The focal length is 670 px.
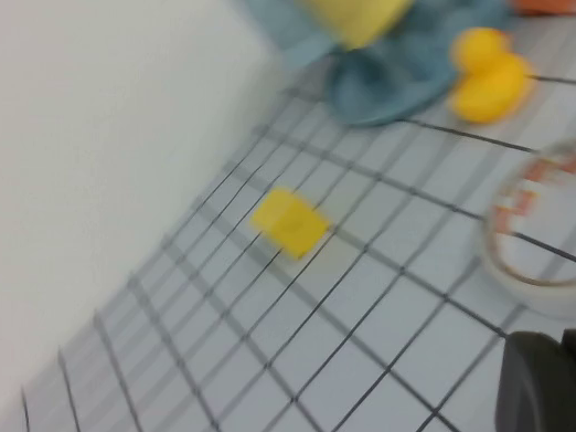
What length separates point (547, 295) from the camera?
293 millimetres

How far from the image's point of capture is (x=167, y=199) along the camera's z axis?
653 mm

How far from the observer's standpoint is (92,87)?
593 mm

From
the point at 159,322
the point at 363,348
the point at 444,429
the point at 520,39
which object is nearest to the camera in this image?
the point at 444,429

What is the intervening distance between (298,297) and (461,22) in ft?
0.79

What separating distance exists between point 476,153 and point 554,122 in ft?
0.16

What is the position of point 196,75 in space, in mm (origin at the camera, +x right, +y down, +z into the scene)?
(-86, -133, 636)

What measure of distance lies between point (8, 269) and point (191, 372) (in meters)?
0.23

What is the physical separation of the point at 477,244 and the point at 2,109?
1.338ft

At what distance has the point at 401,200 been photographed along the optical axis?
432 mm

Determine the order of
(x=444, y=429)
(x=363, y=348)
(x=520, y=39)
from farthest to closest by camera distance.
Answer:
(x=520, y=39) > (x=363, y=348) > (x=444, y=429)

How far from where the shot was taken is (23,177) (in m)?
0.59

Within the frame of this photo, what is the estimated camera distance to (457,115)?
0.44m

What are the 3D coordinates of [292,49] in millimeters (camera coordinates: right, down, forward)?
(4, -125, 502)

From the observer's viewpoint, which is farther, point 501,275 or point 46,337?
point 46,337

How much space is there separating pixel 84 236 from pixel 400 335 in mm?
366

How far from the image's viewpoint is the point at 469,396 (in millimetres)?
307

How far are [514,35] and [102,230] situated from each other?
396mm

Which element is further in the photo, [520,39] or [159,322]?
[159,322]

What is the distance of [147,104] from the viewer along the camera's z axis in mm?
620

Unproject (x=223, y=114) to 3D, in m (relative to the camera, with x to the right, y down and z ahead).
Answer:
(-0.063, -0.100, 0.659)

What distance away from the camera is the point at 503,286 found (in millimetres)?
332

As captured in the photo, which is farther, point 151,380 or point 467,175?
point 151,380
